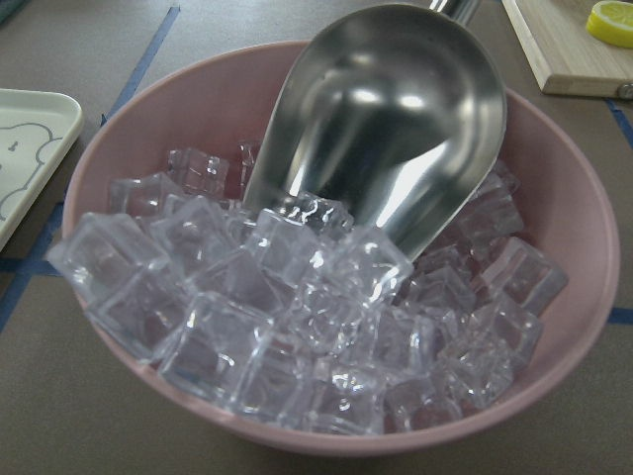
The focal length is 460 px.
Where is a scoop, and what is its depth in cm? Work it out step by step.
Position in the image: (388, 123)
Endpoints: (285, 81), (499, 148)
Size in the image = √((499 − 285)² + (148 − 81)²) = 224 px
Real size ≈ 10.1 cm
Depth = focal length × real size ÷ size in the image = 460 × 10.1 ÷ 224 = 20.7 cm
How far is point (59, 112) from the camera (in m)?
0.340
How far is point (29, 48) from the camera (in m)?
0.404
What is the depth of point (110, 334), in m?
0.132
